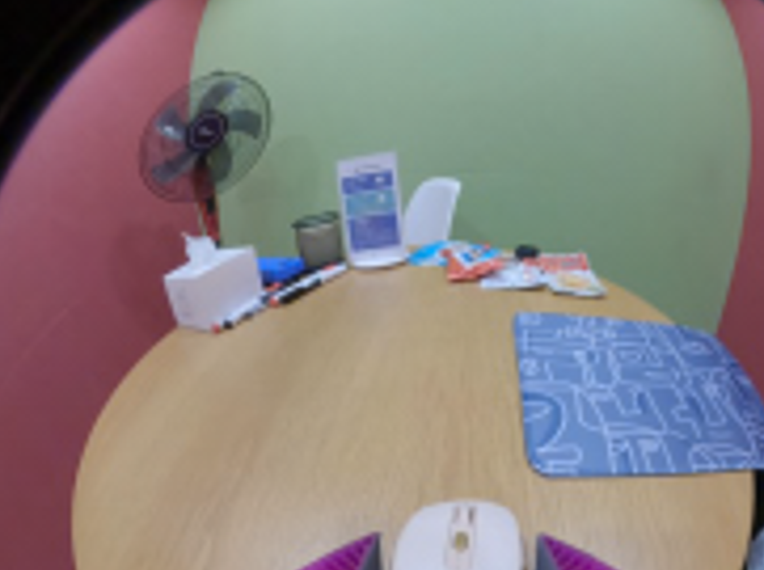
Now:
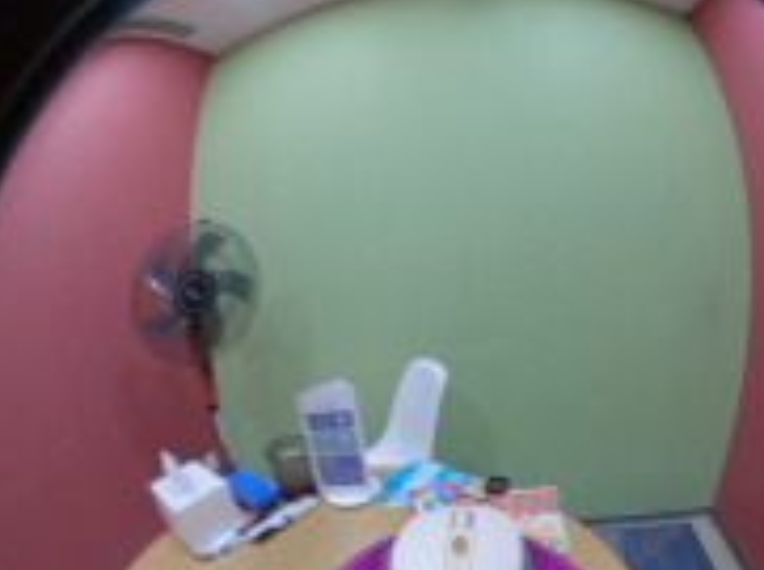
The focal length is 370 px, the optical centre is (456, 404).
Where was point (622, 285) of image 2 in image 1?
[627, 134]
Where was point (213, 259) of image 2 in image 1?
[224, 103]
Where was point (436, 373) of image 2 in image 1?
[452, 187]
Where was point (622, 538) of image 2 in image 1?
hidden
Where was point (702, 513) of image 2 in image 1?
hidden
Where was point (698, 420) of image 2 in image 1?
[697, 272]
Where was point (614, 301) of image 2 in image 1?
[619, 147]
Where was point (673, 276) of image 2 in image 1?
[675, 137]
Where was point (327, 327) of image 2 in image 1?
[332, 160]
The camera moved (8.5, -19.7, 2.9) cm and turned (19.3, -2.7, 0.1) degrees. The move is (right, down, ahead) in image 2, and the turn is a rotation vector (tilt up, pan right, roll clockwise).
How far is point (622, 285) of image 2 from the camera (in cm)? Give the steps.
In image 1: (627, 134)
Lens distortion: too large to triangulate
Depth ~ 117.2 cm
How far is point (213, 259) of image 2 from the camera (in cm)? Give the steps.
In image 1: (224, 103)
Lens distortion: too large to triangulate
Depth ~ 86.7 cm
